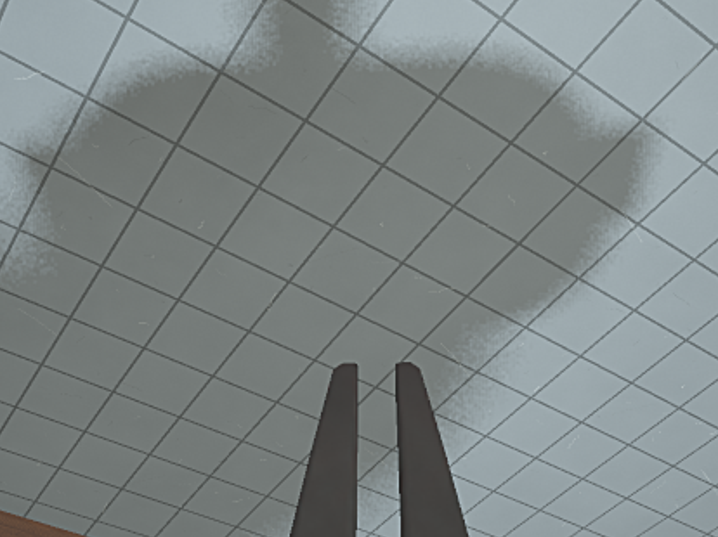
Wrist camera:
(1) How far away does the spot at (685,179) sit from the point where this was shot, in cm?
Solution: It's 26.2 cm away.
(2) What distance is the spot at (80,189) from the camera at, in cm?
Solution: That's 25.9 cm.
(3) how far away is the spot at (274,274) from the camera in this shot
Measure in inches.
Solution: That's 11.2 in.
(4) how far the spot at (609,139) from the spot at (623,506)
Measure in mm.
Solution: They're about 214 mm apart.
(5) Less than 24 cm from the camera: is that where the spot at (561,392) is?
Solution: nope
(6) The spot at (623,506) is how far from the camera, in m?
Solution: It's 0.385 m away.
